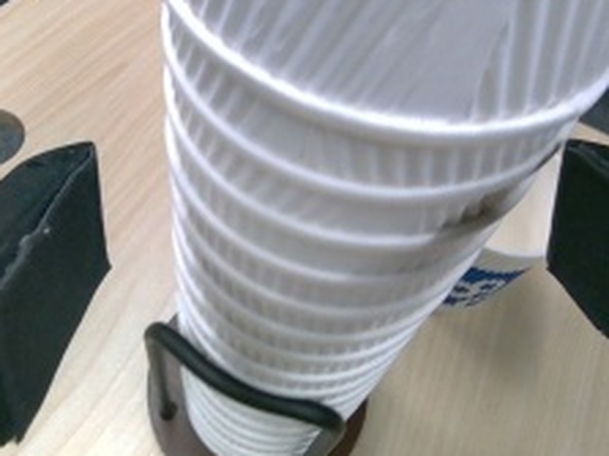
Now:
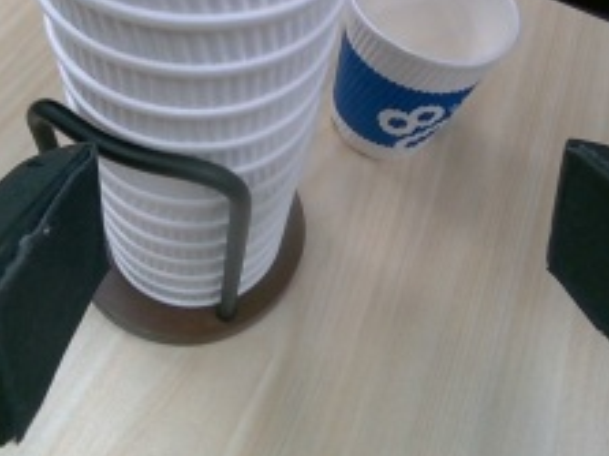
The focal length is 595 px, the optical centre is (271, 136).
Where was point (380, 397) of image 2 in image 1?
out of view
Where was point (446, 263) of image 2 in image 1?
[504, 428]
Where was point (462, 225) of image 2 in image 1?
[520, 386]
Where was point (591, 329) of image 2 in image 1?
out of view
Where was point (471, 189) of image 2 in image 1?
[528, 346]
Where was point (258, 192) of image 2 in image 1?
[340, 408]
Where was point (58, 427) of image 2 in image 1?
out of view
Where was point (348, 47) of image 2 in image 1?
hidden
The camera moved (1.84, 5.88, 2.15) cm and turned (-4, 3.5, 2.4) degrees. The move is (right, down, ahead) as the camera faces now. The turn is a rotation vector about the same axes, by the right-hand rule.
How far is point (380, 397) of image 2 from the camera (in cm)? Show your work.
Match in image 1: out of view, so can't triangulate
Depth ≈ 25.1 cm
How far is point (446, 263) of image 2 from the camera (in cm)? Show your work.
Match in image 1: (504, 428)
Lens distortion: small
Corrected for the turn = (504, 428) rotated by (4, -3.5, -2.4) degrees = (467, 364)
Shift in y = 364 - 263 = 101 px
Pixels from centre = 364 - 136 = 228 px
Depth = (focal length × move down - pixels from centre × move ahead) / shift = (595 × 5.88 - 228 × 2.15) / 101 = (3498.6 - 490.2) / 101 = 3008.4 / 101 = 29.8 cm
